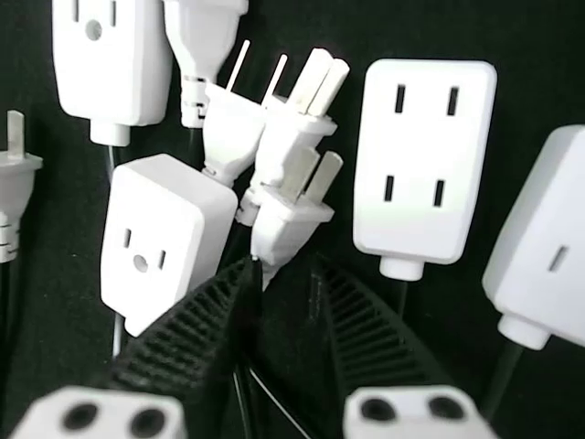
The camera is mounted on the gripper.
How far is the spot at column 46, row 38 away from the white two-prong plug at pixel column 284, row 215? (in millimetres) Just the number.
100
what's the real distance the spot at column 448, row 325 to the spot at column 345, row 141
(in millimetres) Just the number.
60
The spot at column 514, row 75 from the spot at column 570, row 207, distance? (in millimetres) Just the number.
36
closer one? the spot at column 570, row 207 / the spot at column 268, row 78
spot at column 570, row 207
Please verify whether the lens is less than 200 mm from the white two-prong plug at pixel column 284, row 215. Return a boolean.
True
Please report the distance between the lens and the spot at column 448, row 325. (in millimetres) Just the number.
119
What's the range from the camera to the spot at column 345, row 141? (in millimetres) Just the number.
117
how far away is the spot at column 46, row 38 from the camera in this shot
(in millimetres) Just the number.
135
